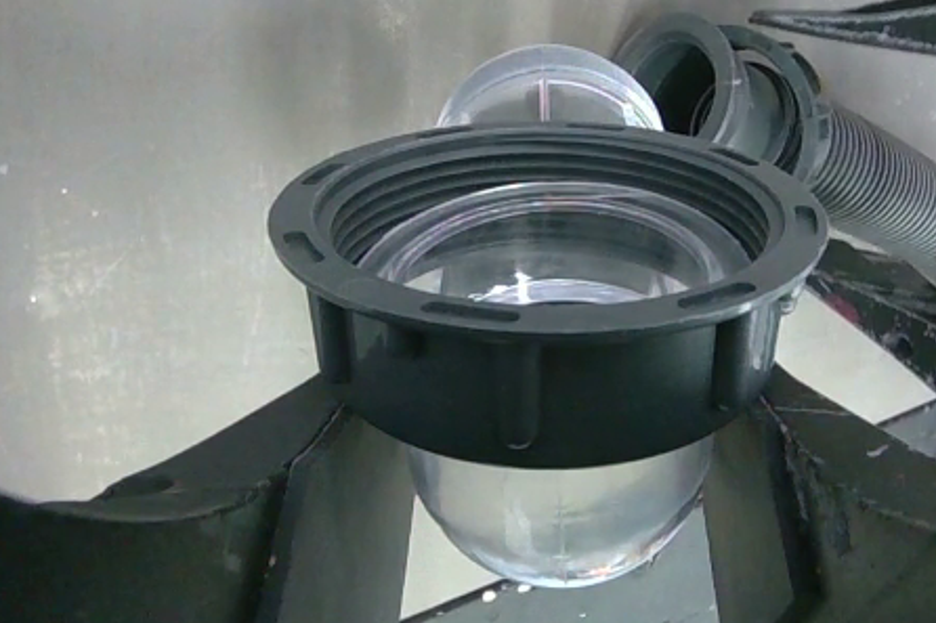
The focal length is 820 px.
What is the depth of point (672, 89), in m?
0.284
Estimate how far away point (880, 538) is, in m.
0.064
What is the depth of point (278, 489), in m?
0.077
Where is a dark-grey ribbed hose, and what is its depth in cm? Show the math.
Position in the image: (886, 194)
Edge pixels: (863, 238), (904, 144)
Size in pixels = sqrt((904 - 863)**2 + (238 - 144)**2) = 103 px
Actual size ~ 3.9 cm
Depth = focal length * actual size / size in pixels = 820 * 3.9 / 103 = 31.0 cm
